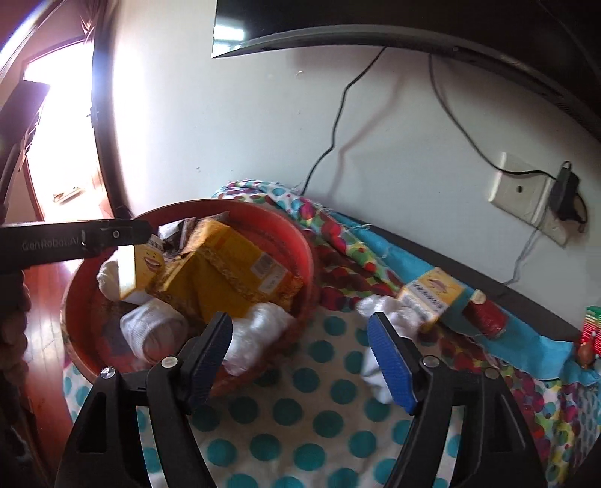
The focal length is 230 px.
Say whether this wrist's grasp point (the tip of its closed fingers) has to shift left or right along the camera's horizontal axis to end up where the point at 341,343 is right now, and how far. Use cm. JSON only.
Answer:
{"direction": "right", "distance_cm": 4.0}

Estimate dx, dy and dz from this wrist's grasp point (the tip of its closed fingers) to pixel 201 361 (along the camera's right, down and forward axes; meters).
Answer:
(-0.037, 0.002, -0.058)

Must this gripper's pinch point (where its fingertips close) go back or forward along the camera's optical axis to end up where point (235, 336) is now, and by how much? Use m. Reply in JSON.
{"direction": "forward", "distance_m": 0.031}

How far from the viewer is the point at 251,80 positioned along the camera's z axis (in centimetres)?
39.0

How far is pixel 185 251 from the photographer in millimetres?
201

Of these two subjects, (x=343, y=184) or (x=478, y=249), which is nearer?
(x=478, y=249)

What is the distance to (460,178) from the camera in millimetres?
276

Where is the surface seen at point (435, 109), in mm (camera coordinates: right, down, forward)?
(200, -216, 246)

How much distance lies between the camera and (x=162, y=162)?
2.555 feet

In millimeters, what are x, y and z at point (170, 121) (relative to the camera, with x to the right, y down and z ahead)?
(-460, -478, 625)

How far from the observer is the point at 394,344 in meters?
0.082

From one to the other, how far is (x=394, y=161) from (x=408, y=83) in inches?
5.37

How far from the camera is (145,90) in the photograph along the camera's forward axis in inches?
25.34

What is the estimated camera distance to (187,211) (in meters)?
0.356

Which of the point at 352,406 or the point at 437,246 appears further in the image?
the point at 437,246

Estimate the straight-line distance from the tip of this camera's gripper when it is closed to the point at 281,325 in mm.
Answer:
52

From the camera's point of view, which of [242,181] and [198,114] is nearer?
[242,181]

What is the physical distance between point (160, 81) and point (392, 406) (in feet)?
3.513

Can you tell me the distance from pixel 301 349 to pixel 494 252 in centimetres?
34.5

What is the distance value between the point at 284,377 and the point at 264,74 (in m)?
0.519

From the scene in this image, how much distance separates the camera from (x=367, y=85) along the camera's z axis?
11.23 inches

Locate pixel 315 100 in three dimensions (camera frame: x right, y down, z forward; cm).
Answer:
(2.9, -27.9, 34.8)

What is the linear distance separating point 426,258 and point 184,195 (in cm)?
80.6

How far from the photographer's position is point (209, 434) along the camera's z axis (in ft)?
0.425

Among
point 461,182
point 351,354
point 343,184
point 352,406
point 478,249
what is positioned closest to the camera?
point 352,406

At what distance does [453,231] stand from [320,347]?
289mm

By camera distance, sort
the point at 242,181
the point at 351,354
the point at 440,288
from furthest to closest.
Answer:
1. the point at 242,181
2. the point at 440,288
3. the point at 351,354
